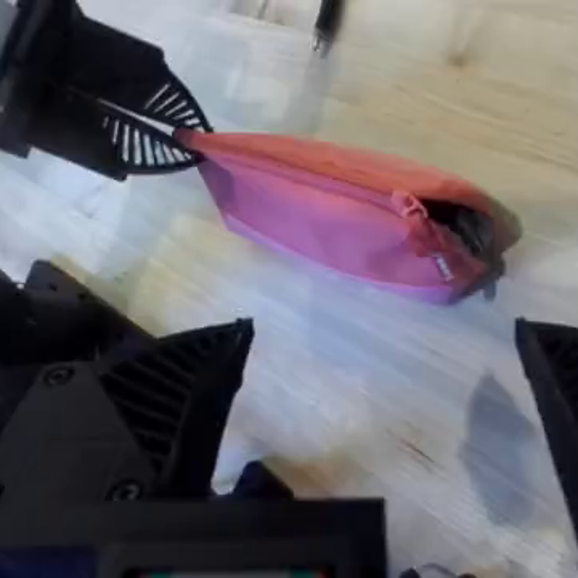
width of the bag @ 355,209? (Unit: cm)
Roughly 7.8 centimeters.
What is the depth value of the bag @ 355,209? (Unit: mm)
Roughly 333 millimeters.
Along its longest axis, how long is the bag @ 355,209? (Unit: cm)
Roughly 20.4 centimeters.
